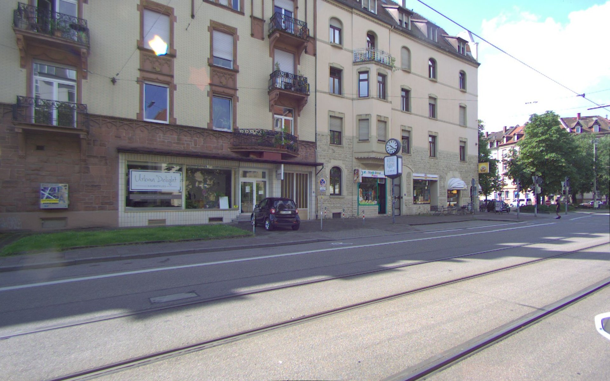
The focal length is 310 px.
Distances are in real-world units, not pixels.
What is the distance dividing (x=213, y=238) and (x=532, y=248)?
1033 centimetres

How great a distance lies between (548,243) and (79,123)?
19187 mm

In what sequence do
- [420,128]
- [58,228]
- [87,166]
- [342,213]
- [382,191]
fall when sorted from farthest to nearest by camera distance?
1. [420,128]
2. [382,191]
3. [342,213]
4. [87,166]
5. [58,228]

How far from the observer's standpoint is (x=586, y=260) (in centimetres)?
739

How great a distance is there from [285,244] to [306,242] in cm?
92

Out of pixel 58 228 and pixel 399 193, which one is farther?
pixel 399 193

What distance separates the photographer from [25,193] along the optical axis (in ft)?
42.7

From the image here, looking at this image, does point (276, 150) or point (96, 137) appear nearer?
point (96, 137)

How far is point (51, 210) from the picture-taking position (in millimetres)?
13483

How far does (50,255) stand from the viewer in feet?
26.9

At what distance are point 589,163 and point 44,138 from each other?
63.5 meters

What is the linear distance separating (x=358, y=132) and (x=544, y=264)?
57.0ft

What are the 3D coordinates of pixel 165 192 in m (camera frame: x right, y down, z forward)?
(-8.79, -0.01, 19.31)

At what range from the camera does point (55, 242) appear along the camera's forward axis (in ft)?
30.0

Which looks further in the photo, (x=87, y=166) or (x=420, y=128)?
(x=420, y=128)

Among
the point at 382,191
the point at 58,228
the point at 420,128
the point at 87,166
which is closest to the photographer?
the point at 58,228

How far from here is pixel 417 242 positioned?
11.0 m

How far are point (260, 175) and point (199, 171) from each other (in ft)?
15.3

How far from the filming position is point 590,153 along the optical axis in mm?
47146

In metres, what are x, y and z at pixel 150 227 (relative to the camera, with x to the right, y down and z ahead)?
(-6.49, 1.36, 12.93)

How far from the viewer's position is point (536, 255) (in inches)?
328

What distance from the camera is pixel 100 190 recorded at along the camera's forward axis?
14.5 metres

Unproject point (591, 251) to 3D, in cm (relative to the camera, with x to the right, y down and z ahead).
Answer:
(797, 159, 879)
